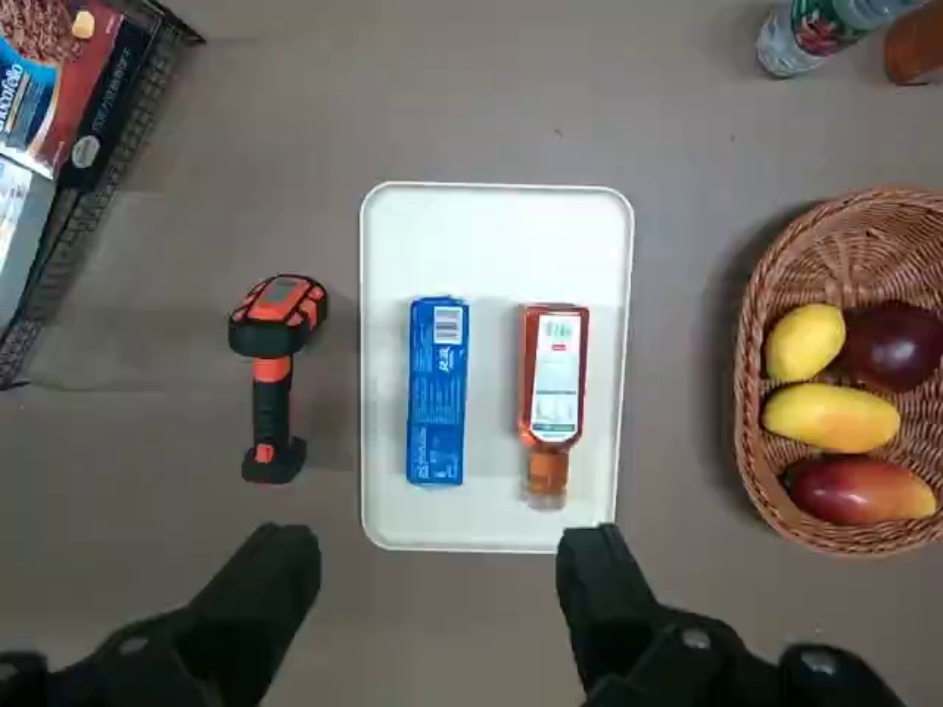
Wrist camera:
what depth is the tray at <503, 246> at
56.4 centimeters.

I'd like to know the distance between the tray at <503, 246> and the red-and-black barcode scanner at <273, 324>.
22.9 centimeters.

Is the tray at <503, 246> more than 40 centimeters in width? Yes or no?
No.

